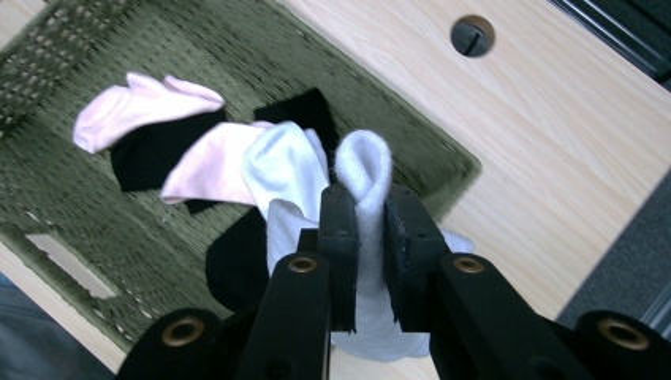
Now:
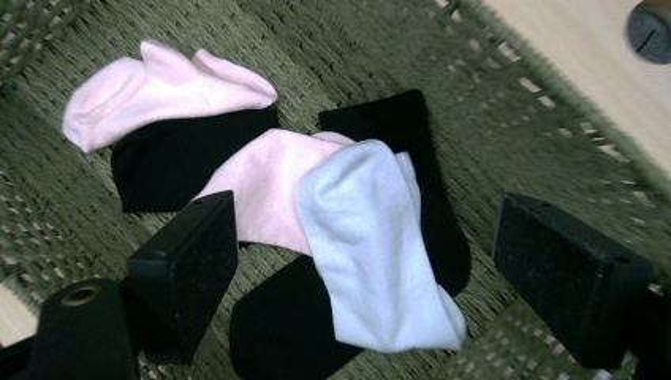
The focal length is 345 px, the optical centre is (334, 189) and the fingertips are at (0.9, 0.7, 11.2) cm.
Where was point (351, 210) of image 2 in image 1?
[277, 167]
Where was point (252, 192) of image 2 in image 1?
[211, 165]
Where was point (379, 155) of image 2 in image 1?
[292, 131]
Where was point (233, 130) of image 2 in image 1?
[195, 127]
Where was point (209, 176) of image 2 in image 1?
[180, 157]
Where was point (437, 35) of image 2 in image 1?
[307, 52]
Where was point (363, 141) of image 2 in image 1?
[280, 123]
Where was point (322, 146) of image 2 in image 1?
[256, 130]
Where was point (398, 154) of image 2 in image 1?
[305, 129]
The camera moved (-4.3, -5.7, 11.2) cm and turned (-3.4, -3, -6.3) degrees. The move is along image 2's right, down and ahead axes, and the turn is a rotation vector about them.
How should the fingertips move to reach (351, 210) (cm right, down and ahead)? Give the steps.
Match in image 1: (277, 167)
Lens distortion: small
With the camera's turn undone = (277, 167) rotated by (3.4, 3, 6.3) degrees = (299, 141)
Shift in y = 141 − 210 = -69 px
Pixels from centre = 141 − 189 = -48 px
Depth = (focal length × move down − pixels from centre × move ahead) / shift = (345 × (-5.7) − (-48) × 11.2) / (-69) = (-1966.5 − (-537.6)) / (-69) = -1428.9 / (-69) = 20.7 cm
Right of the camera = (x − centre x) × depth / focal length = (351 − 334) × 20.7 / 345 = 1.0 cm
Down from the camera = (y − centre y) × depth / focal length = (210 − 189) × 20.7 / 345 = 1.3 cm
From the fingertips = (right, down, depth) − fingertips = (1.0, 1.3, 20.7) − (0.9, 0.7, 11.2) = (0.1, 0.6, 9.5) cm
Between the fingers? no
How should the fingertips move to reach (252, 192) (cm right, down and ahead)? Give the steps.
Match in image 1: (211, 165)
Lens distortion: small
With the camera's turn undone = (211, 165) rotated by (3.4, 3, 6.3) degrees = (235, 133)
Shift in y = 133 − 192 = -59 px
Pixels from centre = 133 − 189 = -56 px
Depth = (focal length × move down − pixels from centre × move ahead) / shift = (345 × (-5.7) − (-56) × 11.2) / (-59) = (-1966.5 − (-627.2)) / (-59) = -1339.3 / (-59) = 22.7 cm
Right of the camera = (x − centre x) × depth / focal length = (252 − 334) × 22.7 / 345 = -5.4 cm
Down from the camera = (y − centre y) × depth / focal length = (192 − 189) × 22.7 / 345 = 0.2 cm
From the fingertips = (right, down, depth) − fingertips = (-5.4, 0.2, 22.7) − (0.9, 0.7, 11.2) = (-6.3, -0.5, 11.5) cm
Between the fingers? no
